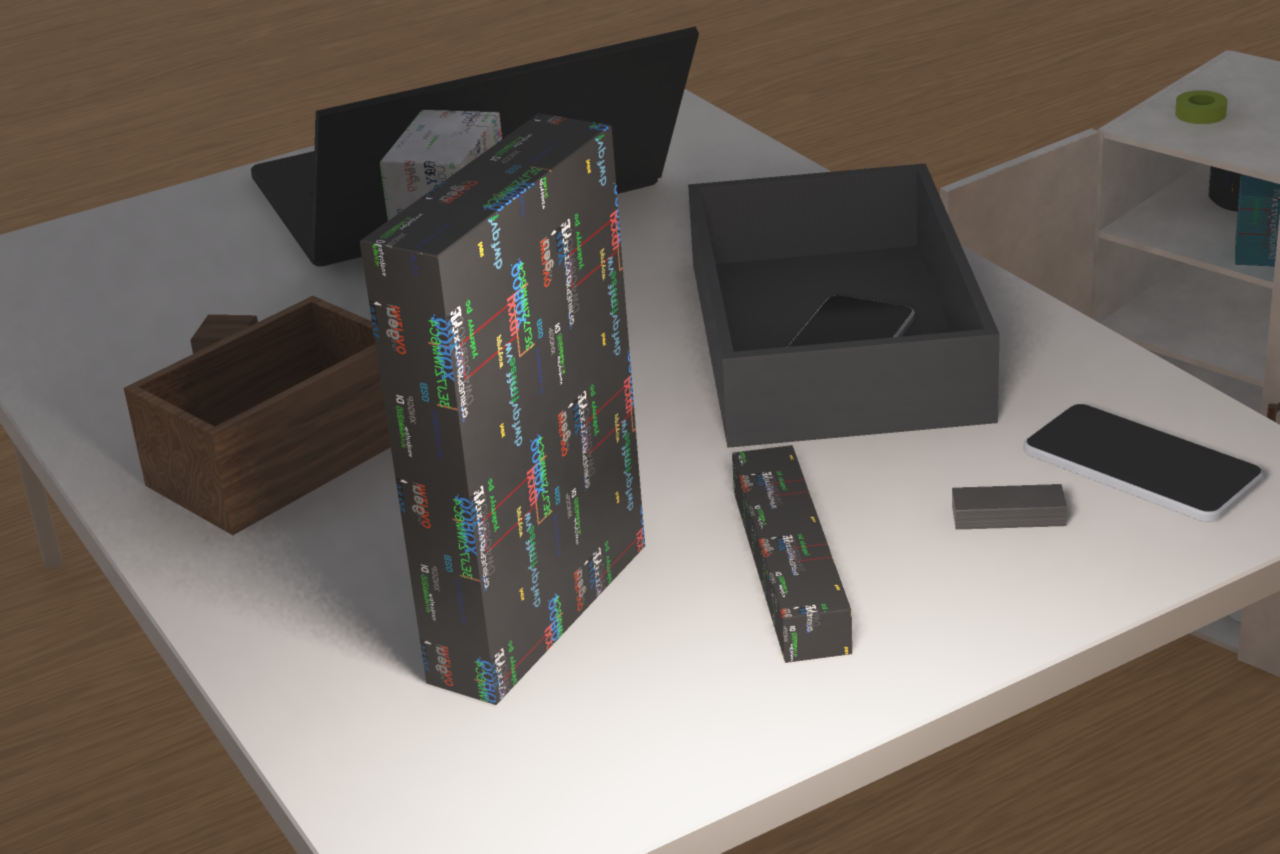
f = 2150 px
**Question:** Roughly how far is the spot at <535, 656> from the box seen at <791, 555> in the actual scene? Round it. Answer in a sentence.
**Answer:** The distance of the spot at <535, 656> from the box seen at <791, 555> is about 0.2 m.

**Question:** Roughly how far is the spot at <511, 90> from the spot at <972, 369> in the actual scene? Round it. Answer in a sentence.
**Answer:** The distance of the spot at <511, 90> from the spot at <972, 369> is about 0.5 m.

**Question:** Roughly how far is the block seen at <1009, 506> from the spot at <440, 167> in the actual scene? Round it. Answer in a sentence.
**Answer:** The distance of the block seen at <1009, 506> from the spot at <440, 167> is about 0.5 m.

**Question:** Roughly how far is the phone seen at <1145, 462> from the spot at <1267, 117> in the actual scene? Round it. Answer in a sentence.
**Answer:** The distance of the phone seen at <1145, 462> from the spot at <1267, 117> is about 1.3 m.

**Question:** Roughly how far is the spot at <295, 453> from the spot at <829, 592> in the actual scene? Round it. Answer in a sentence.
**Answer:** The distance of the spot at <295, 453> from the spot at <829, 592> is about 0.4 m.

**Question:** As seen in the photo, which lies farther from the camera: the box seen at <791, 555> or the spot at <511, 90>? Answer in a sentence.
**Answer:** Between the spot at <511, 90> and the box seen at <791, 555>, the one that lies farther from the camera is the spot at <511, 90>.

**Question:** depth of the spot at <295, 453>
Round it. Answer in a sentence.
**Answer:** The camera is separated from the spot at <295, 453> by 1.5 m.

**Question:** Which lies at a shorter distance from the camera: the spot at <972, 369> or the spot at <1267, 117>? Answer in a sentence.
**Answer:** Of the spot at <972, 369> and the spot at <1267, 117>, the camera is closer to the spot at <972, 369>.

